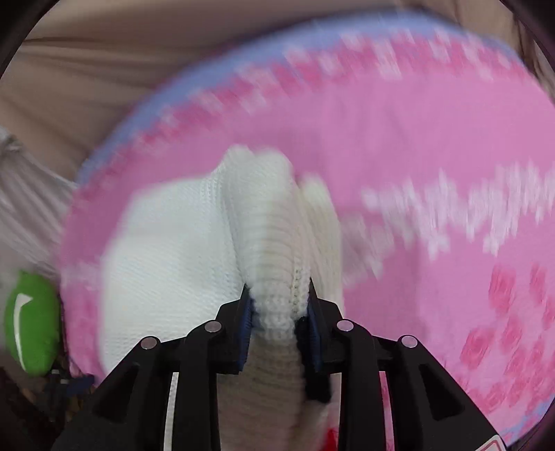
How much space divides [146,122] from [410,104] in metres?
0.545

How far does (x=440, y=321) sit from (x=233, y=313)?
0.147m

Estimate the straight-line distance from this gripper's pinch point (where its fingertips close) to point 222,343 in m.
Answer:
0.061

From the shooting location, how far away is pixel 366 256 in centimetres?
15.4

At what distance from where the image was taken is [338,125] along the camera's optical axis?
0.199 meters

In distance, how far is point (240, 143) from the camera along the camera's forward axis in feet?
0.794

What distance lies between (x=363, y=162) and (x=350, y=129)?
44 mm

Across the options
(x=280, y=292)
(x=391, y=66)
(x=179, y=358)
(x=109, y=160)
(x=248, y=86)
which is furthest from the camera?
(x=109, y=160)

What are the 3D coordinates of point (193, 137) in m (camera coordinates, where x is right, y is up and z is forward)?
(-0.130, 0.147, 0.290)

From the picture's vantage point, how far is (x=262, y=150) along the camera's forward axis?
0.223 m

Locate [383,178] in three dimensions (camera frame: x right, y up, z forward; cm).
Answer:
(9.2, 4.8, 16.6)

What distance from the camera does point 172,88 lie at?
0.439 meters

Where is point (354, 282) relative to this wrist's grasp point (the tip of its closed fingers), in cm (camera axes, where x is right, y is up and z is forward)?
(5.8, -0.1, 2.3)

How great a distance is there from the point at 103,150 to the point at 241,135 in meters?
0.675

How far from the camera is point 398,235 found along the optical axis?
0.148 metres

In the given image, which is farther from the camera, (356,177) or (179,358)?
(356,177)

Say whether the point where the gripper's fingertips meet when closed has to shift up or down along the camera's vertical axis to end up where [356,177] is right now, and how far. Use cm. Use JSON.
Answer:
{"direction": "up", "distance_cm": 8.6}

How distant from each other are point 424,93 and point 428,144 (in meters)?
0.091

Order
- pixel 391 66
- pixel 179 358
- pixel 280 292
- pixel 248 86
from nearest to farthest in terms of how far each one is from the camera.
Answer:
pixel 179 358
pixel 280 292
pixel 391 66
pixel 248 86

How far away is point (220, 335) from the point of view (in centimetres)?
7.3

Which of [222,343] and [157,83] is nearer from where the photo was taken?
[222,343]

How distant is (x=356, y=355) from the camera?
6.1cm

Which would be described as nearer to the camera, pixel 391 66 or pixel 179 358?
pixel 179 358

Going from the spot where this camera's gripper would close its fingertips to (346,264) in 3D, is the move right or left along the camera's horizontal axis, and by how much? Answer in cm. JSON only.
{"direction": "right", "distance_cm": 5.3}

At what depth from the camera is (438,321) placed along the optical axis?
0.116 meters

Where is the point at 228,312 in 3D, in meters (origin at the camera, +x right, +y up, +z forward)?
(-0.022, -0.036, 0.090)

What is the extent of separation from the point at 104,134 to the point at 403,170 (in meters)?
0.951
